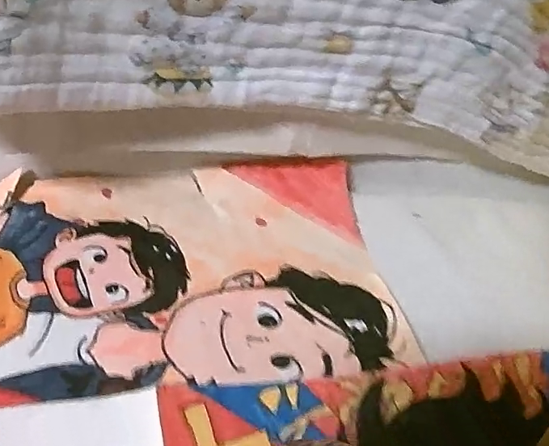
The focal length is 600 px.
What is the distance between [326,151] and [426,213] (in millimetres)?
85

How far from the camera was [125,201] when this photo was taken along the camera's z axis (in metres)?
0.353

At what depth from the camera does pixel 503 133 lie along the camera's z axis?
368 millimetres

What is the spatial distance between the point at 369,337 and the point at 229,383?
8.2 centimetres

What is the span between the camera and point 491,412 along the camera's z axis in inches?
10.78

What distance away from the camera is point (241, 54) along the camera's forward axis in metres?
0.304

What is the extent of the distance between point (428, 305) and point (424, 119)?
11.3cm

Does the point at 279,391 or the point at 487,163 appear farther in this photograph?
the point at 487,163

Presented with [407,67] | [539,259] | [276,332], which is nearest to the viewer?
[276,332]

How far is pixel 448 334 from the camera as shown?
0.318m

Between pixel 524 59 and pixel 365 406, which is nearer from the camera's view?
pixel 365 406

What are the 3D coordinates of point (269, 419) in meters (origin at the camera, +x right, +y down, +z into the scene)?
(-0.003, 0.086, 0.253)

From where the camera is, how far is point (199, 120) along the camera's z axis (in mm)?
331

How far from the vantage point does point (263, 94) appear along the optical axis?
0.317 metres

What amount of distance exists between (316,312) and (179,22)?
0.166 m

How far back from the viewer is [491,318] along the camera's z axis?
33.4cm

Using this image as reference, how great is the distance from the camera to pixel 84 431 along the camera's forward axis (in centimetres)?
23.5

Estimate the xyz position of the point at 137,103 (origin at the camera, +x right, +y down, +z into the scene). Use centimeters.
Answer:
(-6.8, -6.1, 28.7)

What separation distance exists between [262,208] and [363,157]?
81mm

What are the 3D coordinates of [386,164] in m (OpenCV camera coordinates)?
(0.075, -0.041, 0.404)

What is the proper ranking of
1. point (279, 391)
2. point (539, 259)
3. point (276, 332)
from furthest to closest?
1. point (539, 259)
2. point (276, 332)
3. point (279, 391)

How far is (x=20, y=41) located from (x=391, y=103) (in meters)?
0.206

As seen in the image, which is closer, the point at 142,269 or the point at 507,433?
the point at 507,433
